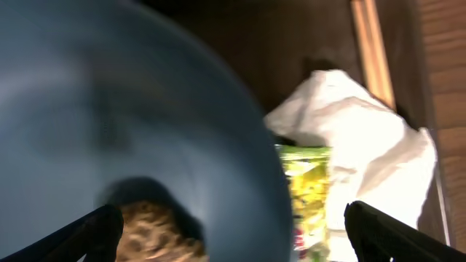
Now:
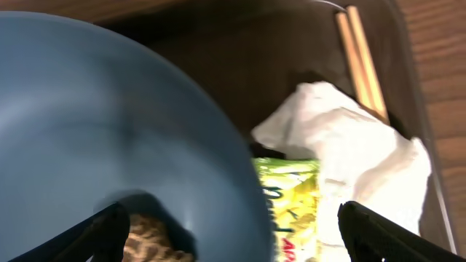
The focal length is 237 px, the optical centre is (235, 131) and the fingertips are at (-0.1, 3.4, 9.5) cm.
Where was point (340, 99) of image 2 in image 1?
[352, 88]
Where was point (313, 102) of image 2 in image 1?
[326, 90]
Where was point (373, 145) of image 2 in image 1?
[383, 134]
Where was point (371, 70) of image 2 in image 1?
[383, 60]
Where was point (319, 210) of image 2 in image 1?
[328, 197]
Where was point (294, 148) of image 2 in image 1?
[305, 136]
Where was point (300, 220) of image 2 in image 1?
[309, 207]
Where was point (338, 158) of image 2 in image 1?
[348, 146]
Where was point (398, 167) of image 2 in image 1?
[407, 155]
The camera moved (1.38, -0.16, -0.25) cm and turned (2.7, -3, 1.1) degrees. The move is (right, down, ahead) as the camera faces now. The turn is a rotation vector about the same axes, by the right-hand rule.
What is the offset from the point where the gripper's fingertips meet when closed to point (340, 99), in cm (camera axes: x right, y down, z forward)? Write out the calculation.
Match in image 1: (352, 88)
Lens distortion: small
With the camera's turn undone = (352, 88) rotated by (-2.7, 3, -1.1) degrees = (366, 96)
Shift in x = 366 - 340 = 26 px
Pixels from centre = 366 - 235 = 131 px
Depth = (focal length · move right - pixels from centre · move ahead) / shift = (237 · 1.38 - 131 · (-0.25)) / 26 = (327.06 - (-32.75)) / 26 = 359.81 / 26 = 13.8 cm
Right of the camera = (x - centre x) · depth / focal length = (340 - 235) · 13.8 / 237 = 6.1 cm
Down from the camera = (y - centre y) · depth / focal length = (99 - 131) · 13.8 / 237 = -1.9 cm
From the fingertips = (right, down, depth) - fingertips = (6.1, -1.9, 13.8) - (-0.1, 3.4, 9.5) = (6.2, -5.3, 4.3) cm
Between the fingers? no
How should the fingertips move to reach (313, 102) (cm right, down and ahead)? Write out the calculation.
Match in image 1: (326, 90)
Lens distortion: small
With the camera's turn undone = (326, 90) rotated by (-2.7, 3, -1.1) degrees = (339, 99)
Shift in x = 339 - 313 = 26 px
Pixels from centre = 339 - 235 = 104 px
Depth = (focal length · move right - pixels from centre · move ahead) / shift = (237 · 1.38 - 104 · (-0.25)) / 26 = (327.06 - (-26)) / 26 = 353.06 / 26 = 13.6 cm
Right of the camera = (x - centre x) · depth / focal length = (313 - 235) · 13.6 / 237 = 4.5 cm
Down from the camera = (y - centre y) · depth / focal length = (102 - 131) · 13.6 / 237 = -1.7 cm
From the fingertips = (right, down, depth) - fingertips = (4.5, -1.7, 13.6) - (-0.1, 3.4, 9.5) = (4.6, -5.1, 4.1) cm
Between the fingers? no
